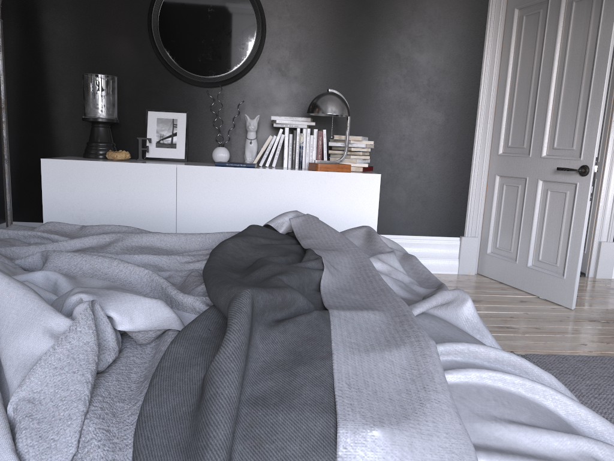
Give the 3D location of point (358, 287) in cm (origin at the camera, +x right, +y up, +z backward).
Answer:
(15, -13, -151)

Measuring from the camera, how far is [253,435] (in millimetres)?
791

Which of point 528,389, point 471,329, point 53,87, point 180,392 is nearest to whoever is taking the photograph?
point 180,392

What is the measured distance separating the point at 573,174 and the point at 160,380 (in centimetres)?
367

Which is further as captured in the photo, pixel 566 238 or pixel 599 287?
pixel 599 287

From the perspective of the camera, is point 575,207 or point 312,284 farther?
point 575,207

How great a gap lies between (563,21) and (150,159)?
10.8 feet

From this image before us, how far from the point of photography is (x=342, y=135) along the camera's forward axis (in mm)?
4084

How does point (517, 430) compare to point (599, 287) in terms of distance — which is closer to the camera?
point (517, 430)

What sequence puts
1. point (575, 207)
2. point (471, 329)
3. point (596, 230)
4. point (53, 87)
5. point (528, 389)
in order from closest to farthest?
1. point (528, 389)
2. point (471, 329)
3. point (575, 207)
4. point (53, 87)
5. point (596, 230)

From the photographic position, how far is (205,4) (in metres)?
4.16

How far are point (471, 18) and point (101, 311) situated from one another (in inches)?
169

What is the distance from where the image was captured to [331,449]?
2.52ft

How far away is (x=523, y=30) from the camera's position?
4234 millimetres

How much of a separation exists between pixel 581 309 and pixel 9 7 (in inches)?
191

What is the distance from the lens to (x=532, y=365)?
3.75ft

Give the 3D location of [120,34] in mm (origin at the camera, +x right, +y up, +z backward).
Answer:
(-1463, 1622, -4178)

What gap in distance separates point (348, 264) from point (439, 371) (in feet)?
2.68

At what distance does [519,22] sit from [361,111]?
4.71 ft

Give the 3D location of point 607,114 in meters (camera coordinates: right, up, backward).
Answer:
(2.66, 1.12, -4.71)

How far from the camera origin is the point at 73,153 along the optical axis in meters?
4.31

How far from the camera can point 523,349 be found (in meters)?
2.99

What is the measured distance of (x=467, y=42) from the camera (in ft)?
14.5
